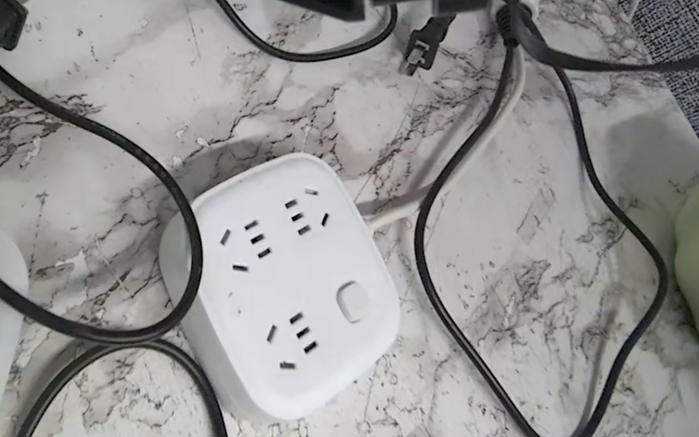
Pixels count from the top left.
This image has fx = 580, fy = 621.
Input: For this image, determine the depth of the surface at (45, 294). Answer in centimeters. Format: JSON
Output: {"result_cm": 21.3}
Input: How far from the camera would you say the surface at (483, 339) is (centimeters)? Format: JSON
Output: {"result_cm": 36.2}
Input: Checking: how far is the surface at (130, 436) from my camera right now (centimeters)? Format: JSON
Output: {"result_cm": 22.2}
